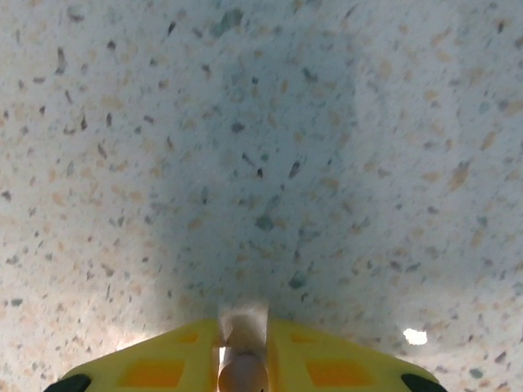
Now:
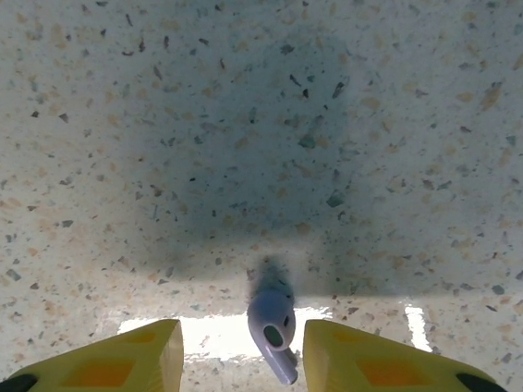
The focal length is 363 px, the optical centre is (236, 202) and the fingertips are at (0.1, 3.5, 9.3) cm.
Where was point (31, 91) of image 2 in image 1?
out of view
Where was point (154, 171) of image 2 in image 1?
[104, 251]
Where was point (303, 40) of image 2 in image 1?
[254, 117]
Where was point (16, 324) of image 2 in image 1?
out of view
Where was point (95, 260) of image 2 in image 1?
[48, 339]
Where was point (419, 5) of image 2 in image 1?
[377, 82]
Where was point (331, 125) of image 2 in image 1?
[288, 205]
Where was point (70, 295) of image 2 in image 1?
[24, 374]
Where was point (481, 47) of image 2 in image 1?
[446, 126]
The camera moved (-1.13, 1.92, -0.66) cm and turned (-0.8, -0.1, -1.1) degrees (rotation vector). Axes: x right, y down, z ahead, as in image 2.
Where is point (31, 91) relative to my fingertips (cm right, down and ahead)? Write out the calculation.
Same point in image 1: out of view, so can't triangulate
Estimated depth ≈ 9.8 cm
Right of the camera = (x - centre x) * depth / focal length = (31 - 236) * 9.8 / 363 = -5.5 cm
Down from the camera = (y - centre y) * depth / focal length = (91 - 202) * 9.8 / 363 = -3.0 cm
From the fingertips = (right, down, depth) - fingertips = (-5.5, -3.0, 9.8) - (0.1, 3.5, 9.3) = (-5.6, -6.5, 0.5) cm
Between the fingers? no
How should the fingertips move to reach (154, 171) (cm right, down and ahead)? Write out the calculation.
Same point in image 1: (104, 251)
Lens distortion: small
Without the rotation = (104, 251) rotated by (0.8, 0.1, 1.1) degrees = (104, 243)
Disparity in y = 243 - 171 = 72 px
Pixels from centre = 243 - 202 = 41 px
Depth = (focal length * move down - pixels from centre * move ahead) / disparity = (363 * 1.92 - 41 * (-0.66)) / 72 = (696.96 - (-27.06)) / 72 = 724.02 / 72 = 10.1 cm
Right of the camera = (x - centre x) * depth / focal length = (154 - 236) * 10.1 / 363 = -2.3 cm
Down from the camera = (y - centre y) * depth / focal length = (171 - 202) * 10.1 / 363 = -0.9 cm
From the fingertips = (right, down, depth) - fingertips = (-2.3, -0.9, 10.1) - (0.1, 3.5, 9.3) = (-2.4, -4.4, 0.8) cm
Between the fingers? no
